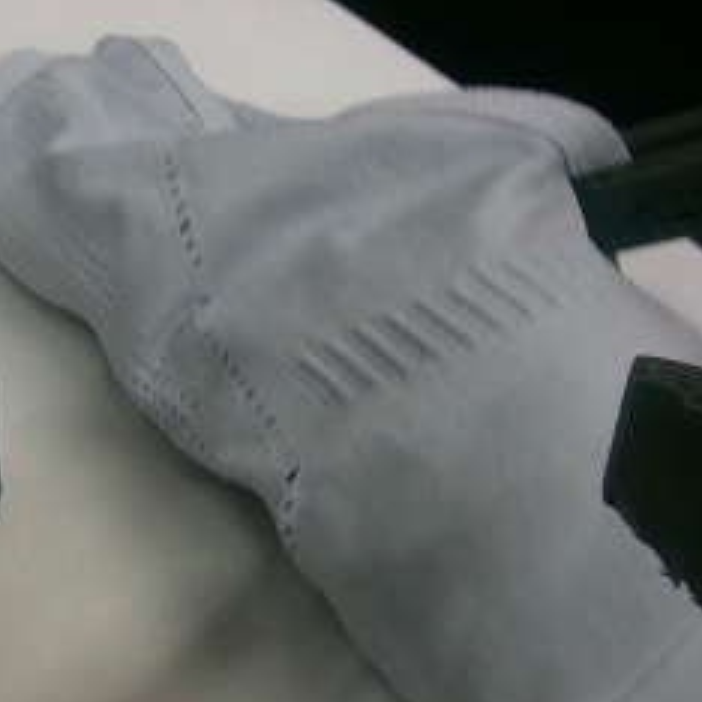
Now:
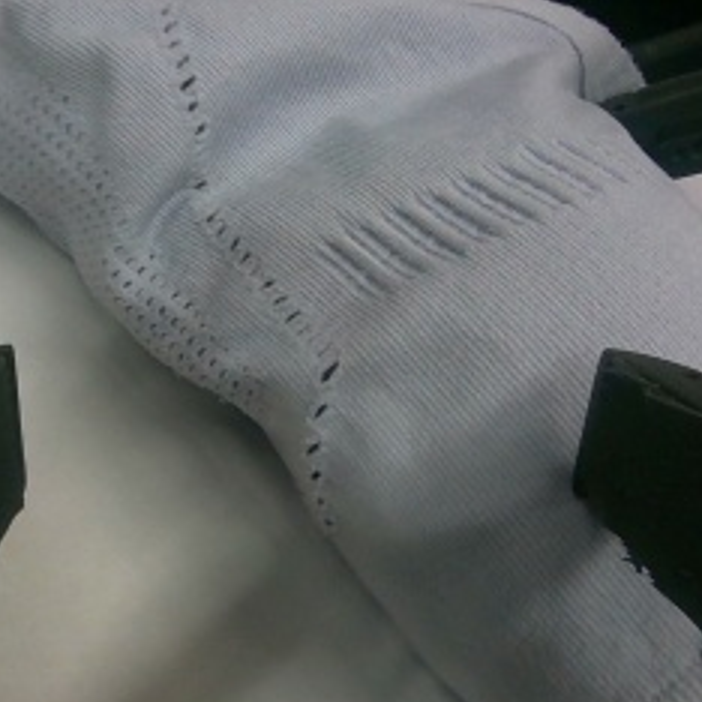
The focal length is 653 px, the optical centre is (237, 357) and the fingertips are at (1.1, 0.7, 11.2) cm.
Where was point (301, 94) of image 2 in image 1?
[288, 215]
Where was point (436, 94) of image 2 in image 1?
[408, 208]
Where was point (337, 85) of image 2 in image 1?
[321, 204]
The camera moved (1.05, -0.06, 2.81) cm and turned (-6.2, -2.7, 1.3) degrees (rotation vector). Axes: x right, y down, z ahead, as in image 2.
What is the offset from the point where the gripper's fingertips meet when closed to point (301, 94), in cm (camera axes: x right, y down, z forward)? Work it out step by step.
Same point in image 1: (288, 215)
Lens distortion: small
Corrected for the turn = (288, 215) rotated by (6.2, 2.7, -1.3) degrees = (317, 136)
Disparity in y = 136 − 94 = 42 px
Pixels from centre = 136 − 357 = -221 px
Depth = (focal length × move down − pixels from centre × move ahead) ÷ disparity = (653 × (-0.06) − (-221) × 2.81) ÷ 42 = (-39.18 − (-621.01)) ÷ 42 = 581.83 ÷ 42 = 13.9 cm
Right of the camera = (x − centre x) × depth ÷ focal length = (301 − 237) × 13.9 ÷ 653 = 1.4 cm
Down from the camera = (y − centre y) × depth ÷ focal length = (94 − 357) × 13.9 ÷ 653 = -5.6 cm
From the fingertips = (right, down, depth) − fingertips = (1.4, -5.6, 13.9) − (1.1, 0.7, 11.2) = (0.3, -6.3, 2.7) cm
Between the fingers? no
